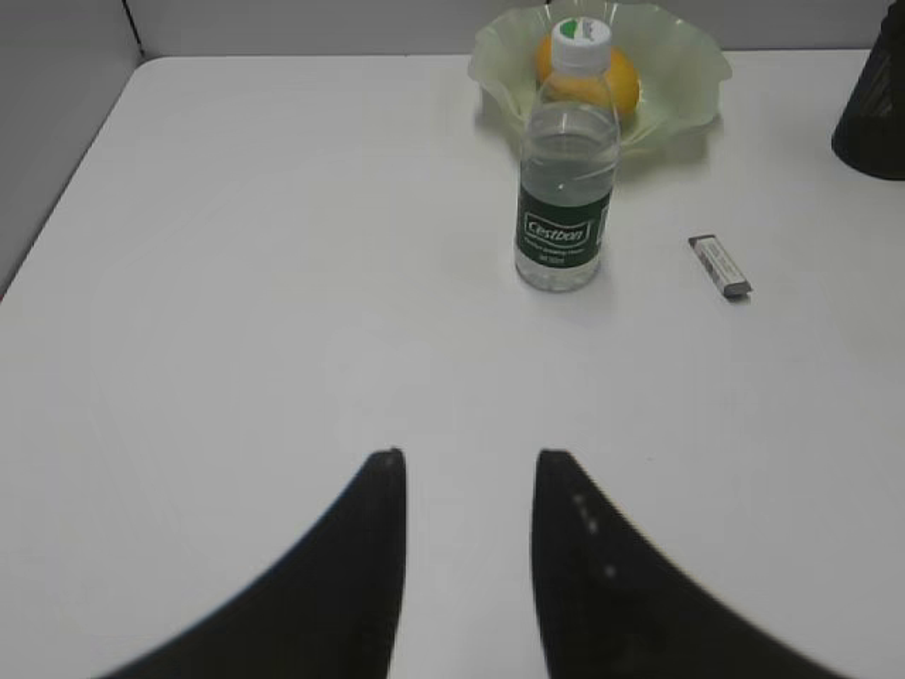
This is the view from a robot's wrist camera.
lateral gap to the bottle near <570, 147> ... 6.2 cm right
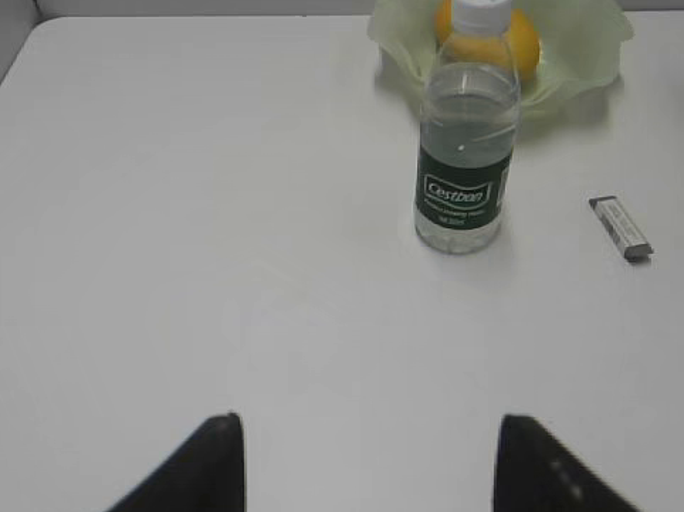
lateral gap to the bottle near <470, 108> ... 6.2 cm right
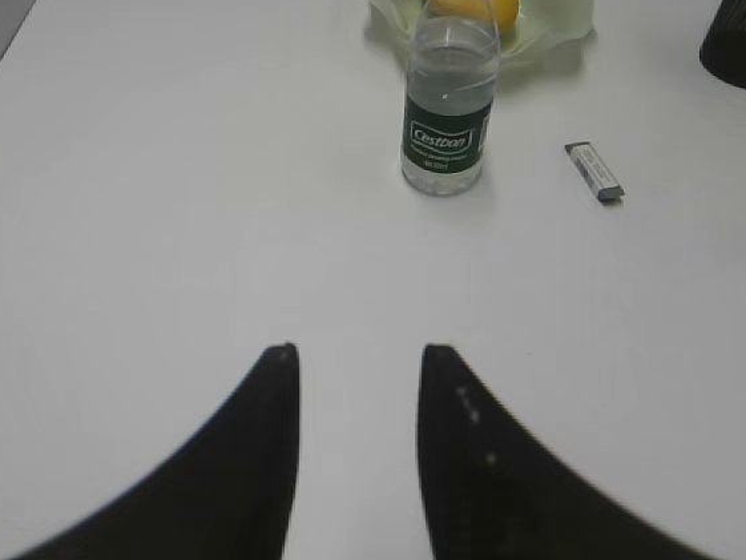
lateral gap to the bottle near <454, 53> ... 6.2 cm right
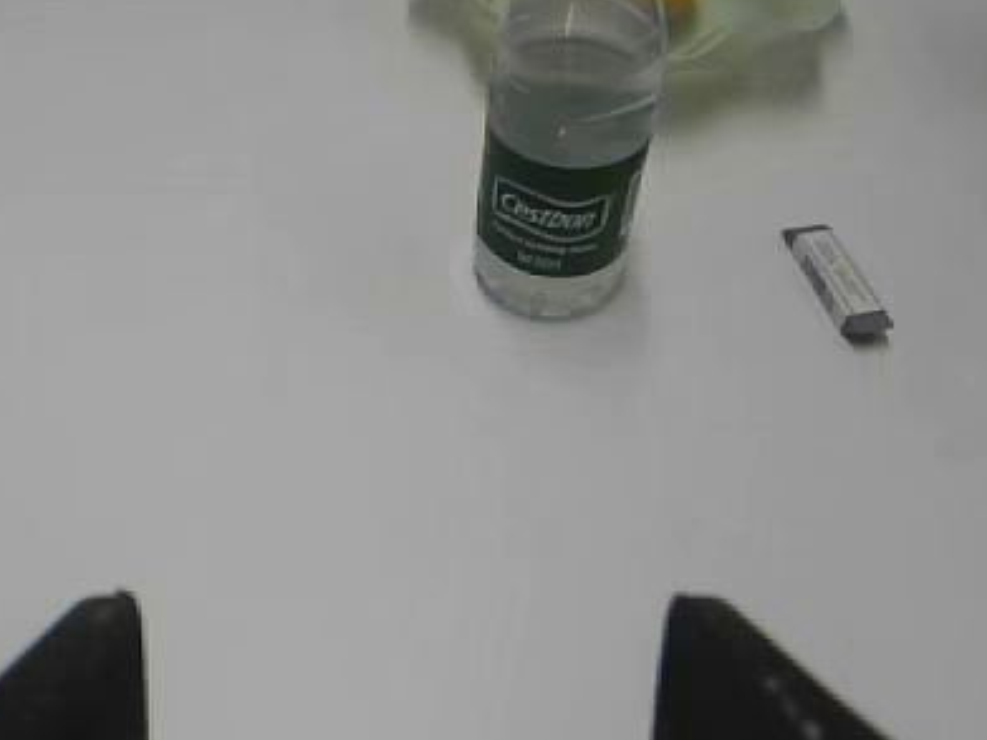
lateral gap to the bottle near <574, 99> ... 6.2 cm right
